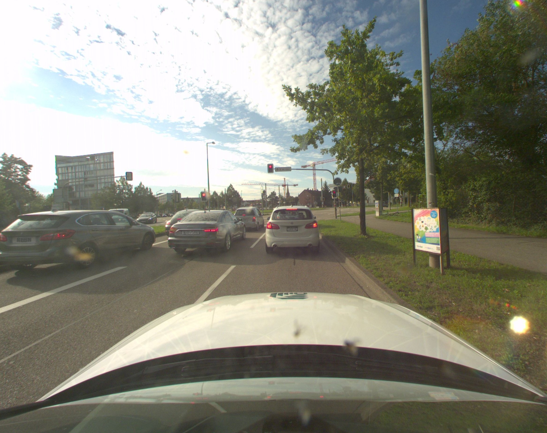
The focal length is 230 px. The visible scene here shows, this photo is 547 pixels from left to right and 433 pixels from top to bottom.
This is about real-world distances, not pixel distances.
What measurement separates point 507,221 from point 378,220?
28.9 feet

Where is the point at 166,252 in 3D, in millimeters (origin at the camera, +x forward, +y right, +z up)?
(7413, -3314, -1092)

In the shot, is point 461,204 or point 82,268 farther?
point 461,204

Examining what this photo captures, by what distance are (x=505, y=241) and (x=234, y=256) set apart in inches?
323

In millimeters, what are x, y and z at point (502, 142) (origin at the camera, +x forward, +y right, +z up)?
(7537, 8122, 2598)

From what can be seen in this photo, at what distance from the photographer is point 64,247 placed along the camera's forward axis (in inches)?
234

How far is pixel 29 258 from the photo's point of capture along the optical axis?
18.9 feet

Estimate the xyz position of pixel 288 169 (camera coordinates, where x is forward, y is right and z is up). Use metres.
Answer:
(24.52, 1.67, 5.10)

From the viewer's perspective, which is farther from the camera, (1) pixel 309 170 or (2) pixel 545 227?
(1) pixel 309 170

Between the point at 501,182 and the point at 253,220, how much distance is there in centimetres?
1199

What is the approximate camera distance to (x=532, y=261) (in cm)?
443

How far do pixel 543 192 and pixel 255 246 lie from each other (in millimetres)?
9781

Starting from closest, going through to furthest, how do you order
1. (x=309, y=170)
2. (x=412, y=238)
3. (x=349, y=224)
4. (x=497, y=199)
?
(x=412, y=238)
(x=497, y=199)
(x=349, y=224)
(x=309, y=170)

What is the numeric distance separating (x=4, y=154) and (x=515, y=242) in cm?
8169

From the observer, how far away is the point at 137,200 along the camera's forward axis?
73.9m

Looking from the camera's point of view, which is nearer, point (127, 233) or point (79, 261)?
point (79, 261)

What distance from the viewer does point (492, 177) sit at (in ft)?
27.4

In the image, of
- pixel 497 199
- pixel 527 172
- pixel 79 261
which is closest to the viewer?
pixel 79 261

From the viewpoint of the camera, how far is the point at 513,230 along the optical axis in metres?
7.44

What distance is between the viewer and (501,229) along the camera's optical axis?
783cm

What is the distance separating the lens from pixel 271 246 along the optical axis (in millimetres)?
7261

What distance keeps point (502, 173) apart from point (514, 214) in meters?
1.71

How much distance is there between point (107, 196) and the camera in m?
65.0
